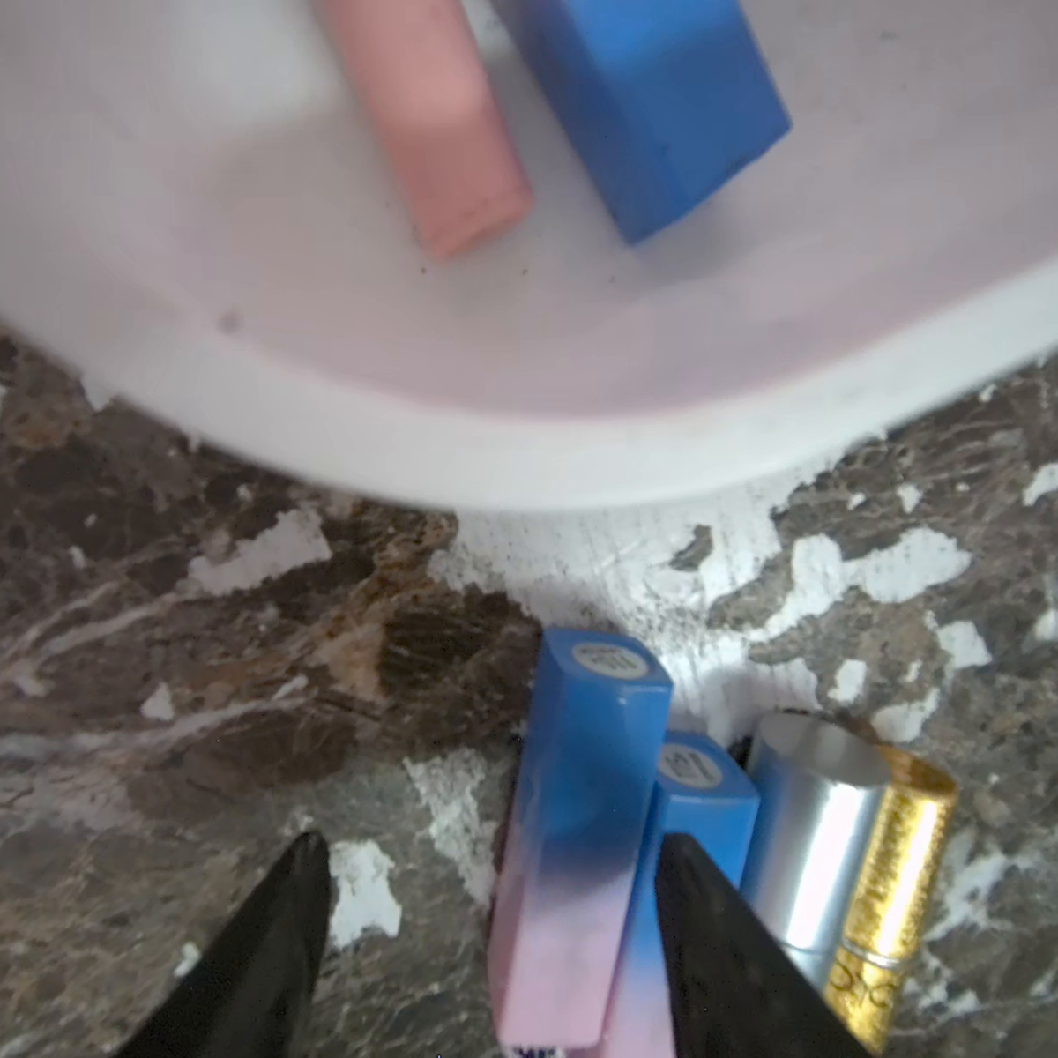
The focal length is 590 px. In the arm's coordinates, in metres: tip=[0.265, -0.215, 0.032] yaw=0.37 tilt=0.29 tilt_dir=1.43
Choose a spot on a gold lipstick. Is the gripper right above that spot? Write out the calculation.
Gold lipstick: at (910, 831)
Spot straight below the gripper: (478, 780)
Gap right in the image ≈ 0.081 m
Gap up in the image ≈ -0.009 m
Image right, in the arm's axes = (cos(yaw), sin(yaw)) = (cos(0.37), sin(0.37)) = (0.932, 0.362)
Image up, in the arm's axes = (-sin(yaw), cos(yaw)) = (-0.362, 0.932)
Move = gap right · image right + gap up · image up = 0.081 · (0.932, 0.362) + (-0.009) · (-0.362, 0.932) = (0.079, 0.021) m
Goal = tip + move = (0.265, -0.215) + (0.079, 0.021) = (0.344, -0.194) m
Length of the move = √(0.079² + 0.021²) = 0.082 m
Lined up (within 0.02 m)? 0.082 ≥ 0.02, so no
